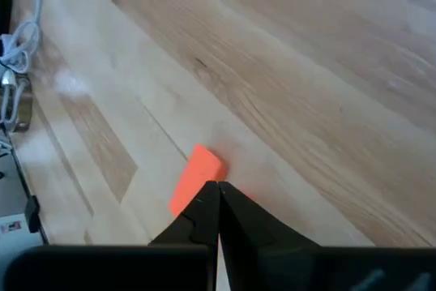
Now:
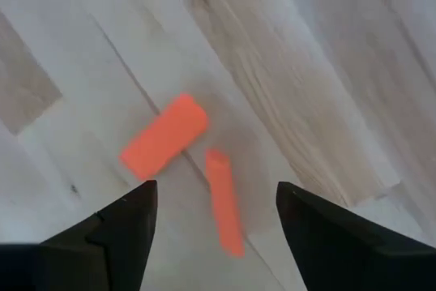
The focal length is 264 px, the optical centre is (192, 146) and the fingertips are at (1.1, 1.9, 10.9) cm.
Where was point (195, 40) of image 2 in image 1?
[204, 97]
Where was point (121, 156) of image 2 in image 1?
[167, 205]
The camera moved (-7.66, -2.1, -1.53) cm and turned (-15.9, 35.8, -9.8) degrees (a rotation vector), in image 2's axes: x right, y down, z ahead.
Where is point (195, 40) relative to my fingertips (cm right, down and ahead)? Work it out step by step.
In image 1: (204, 97)
Lens distortion: small
With the camera's turn undone = (204, 97) rotated by (15.9, -35.8, 9.8) degrees = (30, -19)
Parallax in x = 30 - 195 = -165 px
Pixels from centre = 30 - 192 = -162 px
Depth = (focal length * move right - pixels from centre * move ahead) / parallax = (264 * (-7.66) - (-162) * (-1.53)) / (-165) = (-2022.24 - 247.86) / (-165) = -2270.1 / (-165) = 13.8 cm
Right of the camera = (x - centre x) * depth / focal length = (195 - 192) * 13.8 / 264 = 0.2 cm
Down from the camera = (y - centre y) * depth / focal length = (40 - 146) * 13.8 / 264 = -5.5 cm
From the fingertips = (right, down, depth) - fingertips = (0.2, -5.5, 13.8) - (1.1, 1.9, 10.9) = (-0.9, -7.4, 2.9) cm
Between the fingers? no
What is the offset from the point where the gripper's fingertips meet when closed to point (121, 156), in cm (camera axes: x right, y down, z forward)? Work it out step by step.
In image 1: (167, 205)
Lens distortion: small
With the camera's turn undone = (167, 205) rotated by (15.9, -35.8, 9.8) degrees = (-43, 111)
Parallax in x = -43 - 121 = -164 px
Pixels from centre = -43 - 192 = -235 px
Depth = (focal length * move right - pixels from centre * move ahead) / parallax = (264 * (-7.66) - (-235) * (-1.53)) / (-164) = (-2022.24 - 359.55) / (-164) = -2381.79 / (-164) = 14.5 cm
Right of the camera = (x - centre x) * depth / focal length = (121 - 192) * 14.5 / 264 = -3.9 cm
Down from the camera = (y - centre y) * depth / focal length = (156 - 146) * 14.5 / 264 = 0.5 cm
From the fingertips = (right, down, depth) - fingertips = (-3.9, 0.5, 14.5) - (1.1, 1.9, 10.9) = (-5.0, -1.4, 3.6) cm
Between the fingers? no
